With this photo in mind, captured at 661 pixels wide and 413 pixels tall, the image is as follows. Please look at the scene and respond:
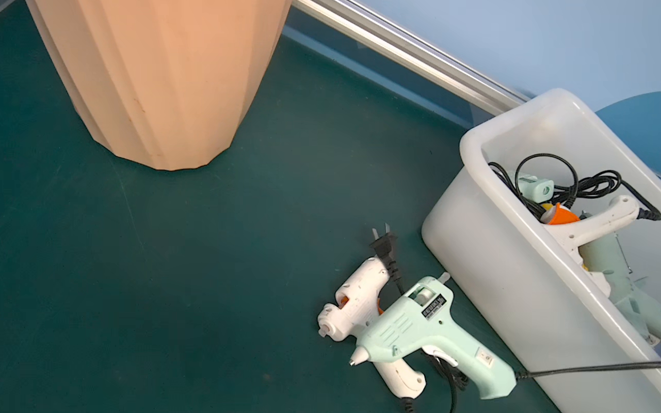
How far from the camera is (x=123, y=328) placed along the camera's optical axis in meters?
0.237

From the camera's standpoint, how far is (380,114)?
0.501 metres

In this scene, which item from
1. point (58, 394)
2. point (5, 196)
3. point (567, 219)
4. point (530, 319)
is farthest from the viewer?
point (567, 219)

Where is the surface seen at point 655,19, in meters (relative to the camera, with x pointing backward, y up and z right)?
(-0.490, 0.214, 0.402)

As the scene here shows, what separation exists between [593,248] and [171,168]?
0.471 meters

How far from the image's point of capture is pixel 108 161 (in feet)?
0.987

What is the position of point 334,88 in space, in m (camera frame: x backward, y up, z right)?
(-0.488, 0.144, 0.002)

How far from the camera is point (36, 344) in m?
0.211

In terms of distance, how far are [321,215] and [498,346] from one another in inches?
9.09

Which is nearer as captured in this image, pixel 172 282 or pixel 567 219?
pixel 172 282

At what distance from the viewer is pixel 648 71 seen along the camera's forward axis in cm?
53.1

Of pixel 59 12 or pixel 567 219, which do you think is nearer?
pixel 59 12

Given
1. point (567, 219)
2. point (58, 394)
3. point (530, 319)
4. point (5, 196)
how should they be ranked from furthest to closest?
1. point (567, 219)
2. point (530, 319)
3. point (5, 196)
4. point (58, 394)

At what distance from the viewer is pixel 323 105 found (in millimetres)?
462

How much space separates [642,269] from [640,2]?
1.029 ft

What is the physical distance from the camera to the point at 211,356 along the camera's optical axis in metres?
0.250

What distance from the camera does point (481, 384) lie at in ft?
0.866

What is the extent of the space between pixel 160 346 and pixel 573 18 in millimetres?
600

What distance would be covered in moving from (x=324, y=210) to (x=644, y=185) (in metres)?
0.409

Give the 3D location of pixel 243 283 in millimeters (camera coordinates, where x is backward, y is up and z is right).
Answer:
(-291, -64, -76)

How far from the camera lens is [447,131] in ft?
1.809

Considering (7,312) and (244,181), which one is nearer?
(7,312)

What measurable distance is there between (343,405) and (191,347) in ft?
0.425
